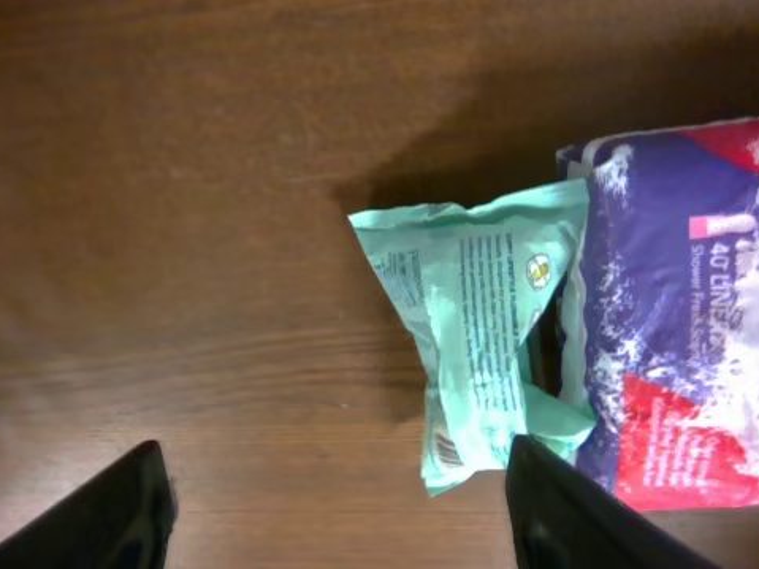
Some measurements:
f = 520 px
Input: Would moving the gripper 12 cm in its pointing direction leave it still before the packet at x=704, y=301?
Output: no
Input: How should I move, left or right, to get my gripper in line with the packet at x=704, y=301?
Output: right
